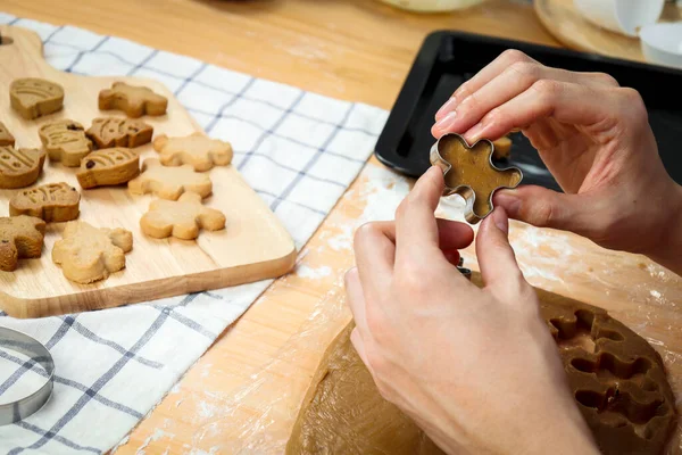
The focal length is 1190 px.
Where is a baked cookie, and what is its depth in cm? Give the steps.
Location: (181, 217)
Opposite edges: (140, 221), (224, 215)
Size in pixels = sqrt((224 - 140)**2 + (221 - 215)**2) = 84 px
Actual size ~ 5.0 cm
Depth = focal length * actual size / size in pixels = 1190 * 5.0 / 84 = 70.8 cm
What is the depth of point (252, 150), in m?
0.815
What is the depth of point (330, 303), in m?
0.693
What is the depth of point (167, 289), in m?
0.679
